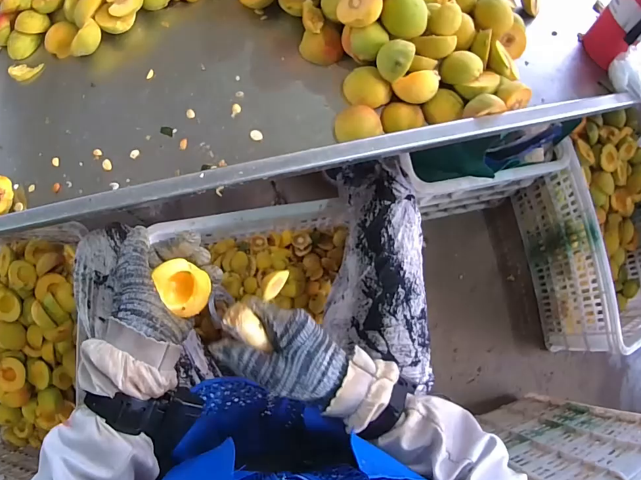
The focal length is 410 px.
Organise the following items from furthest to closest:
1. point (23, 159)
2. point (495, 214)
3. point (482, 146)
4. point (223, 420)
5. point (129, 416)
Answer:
point (495, 214)
point (482, 146)
point (23, 159)
point (223, 420)
point (129, 416)

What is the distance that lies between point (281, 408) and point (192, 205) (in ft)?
1.521

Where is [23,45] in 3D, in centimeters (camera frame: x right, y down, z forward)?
(-45.3, -29.6, 44.7)

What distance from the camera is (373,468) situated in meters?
0.281

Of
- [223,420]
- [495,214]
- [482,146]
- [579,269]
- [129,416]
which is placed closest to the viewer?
[129,416]

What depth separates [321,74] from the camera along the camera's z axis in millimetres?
496

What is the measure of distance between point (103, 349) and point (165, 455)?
0.127m

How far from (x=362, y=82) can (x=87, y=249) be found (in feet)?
1.335

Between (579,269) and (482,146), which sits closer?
(482,146)

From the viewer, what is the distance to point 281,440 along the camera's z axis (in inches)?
14.18

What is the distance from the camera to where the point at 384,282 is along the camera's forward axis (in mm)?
463

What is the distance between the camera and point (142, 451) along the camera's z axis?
0.291m

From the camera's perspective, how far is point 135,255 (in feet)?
1.109

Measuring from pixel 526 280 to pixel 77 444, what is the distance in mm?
944

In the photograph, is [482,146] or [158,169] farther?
[482,146]

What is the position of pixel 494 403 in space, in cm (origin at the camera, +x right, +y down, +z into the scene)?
(41.3, 38.2, 82.3)

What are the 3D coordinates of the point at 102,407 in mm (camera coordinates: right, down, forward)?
(-175, 149, 285)

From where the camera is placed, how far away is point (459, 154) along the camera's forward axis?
24.28 inches

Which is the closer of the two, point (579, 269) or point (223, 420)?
point (223, 420)

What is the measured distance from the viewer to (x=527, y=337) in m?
0.874

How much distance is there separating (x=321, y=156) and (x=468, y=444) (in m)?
0.323

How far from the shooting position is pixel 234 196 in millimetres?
847

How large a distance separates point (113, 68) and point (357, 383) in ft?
1.642
